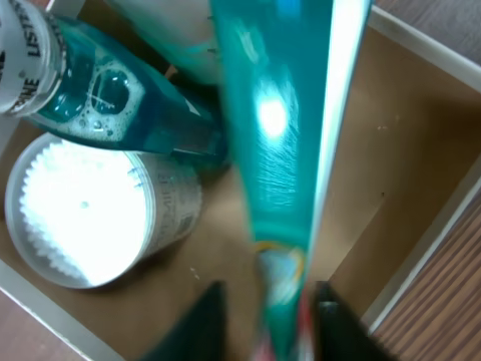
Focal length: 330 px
Question: Find the distance between the container at (141, 215) and the camera. Answer in a sentence.
Answer: It's about 16.1 centimetres away.

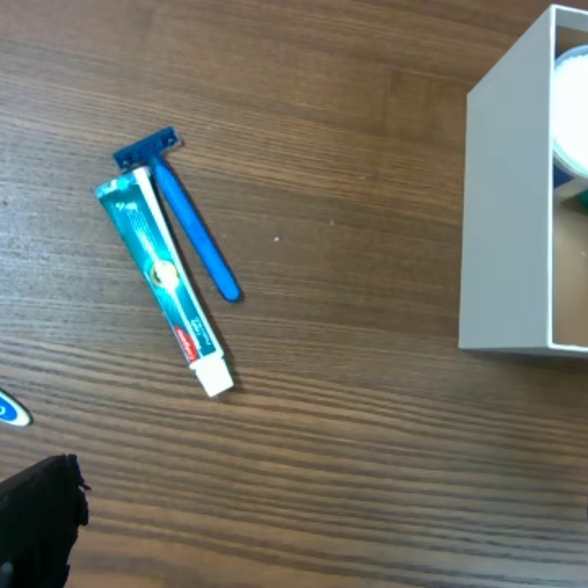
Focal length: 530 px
Question: Find the distance between the blue razor at (144, 154) and the camera. Answer in a sentence.
Answer: It's about 32.4 centimetres away.

